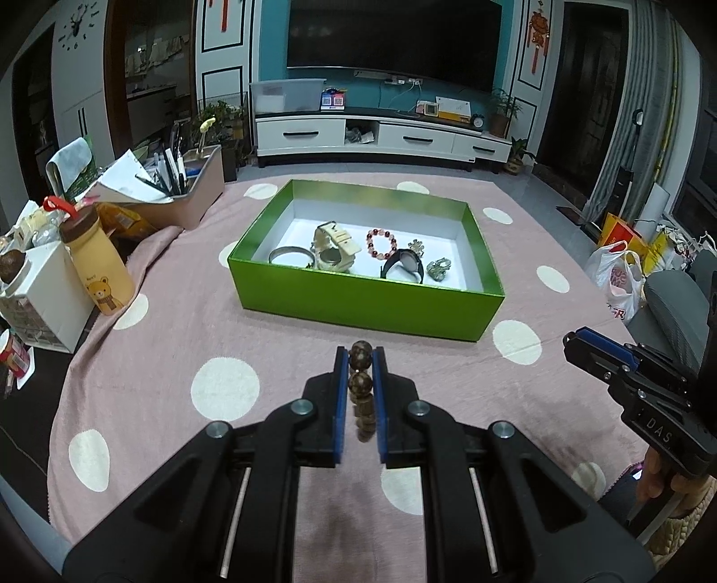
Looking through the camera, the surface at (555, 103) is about 1.801 metres away.
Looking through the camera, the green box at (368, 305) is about 0.266 metres away.
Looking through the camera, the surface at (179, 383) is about 0.220 metres away.
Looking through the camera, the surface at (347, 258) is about 0.317 metres away.
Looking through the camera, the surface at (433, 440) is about 0.064 metres away.
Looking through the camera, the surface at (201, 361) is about 0.242 metres away.
